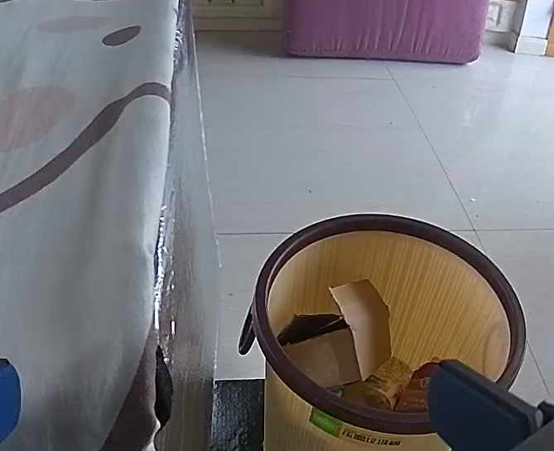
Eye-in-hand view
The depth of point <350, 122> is 179.5 cm.
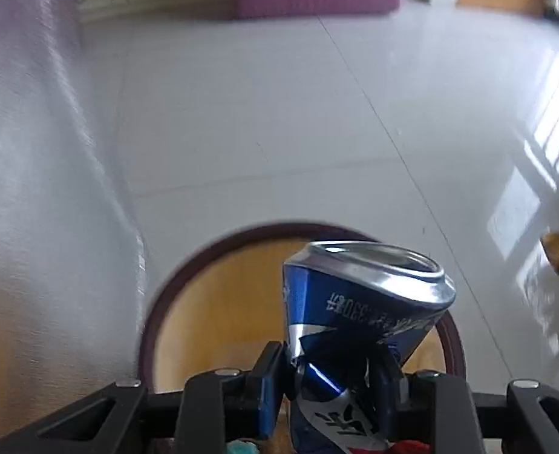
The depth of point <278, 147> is 122.4 cm.
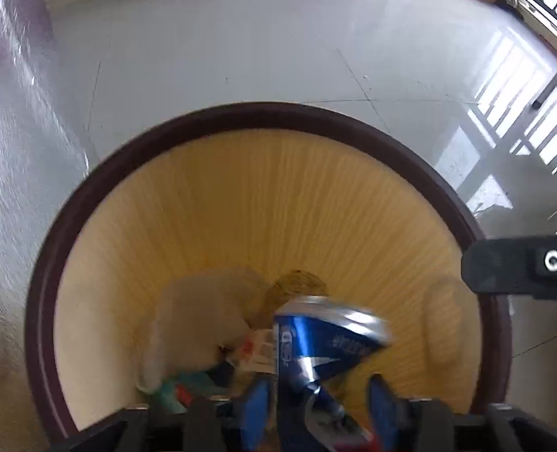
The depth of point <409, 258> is 24.0 cm.
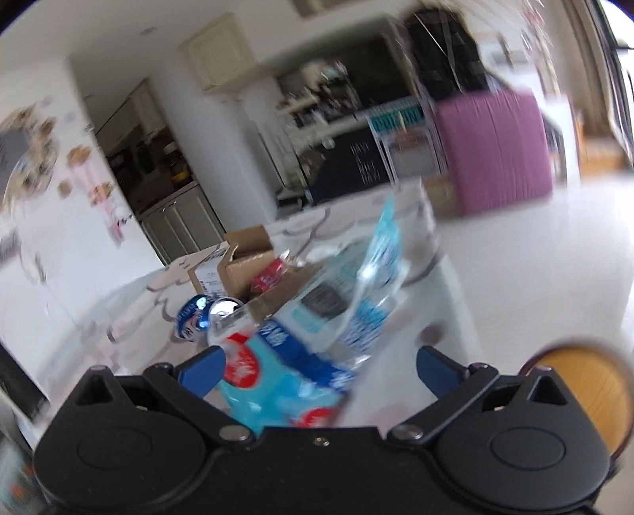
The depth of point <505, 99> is 131.4 cm.
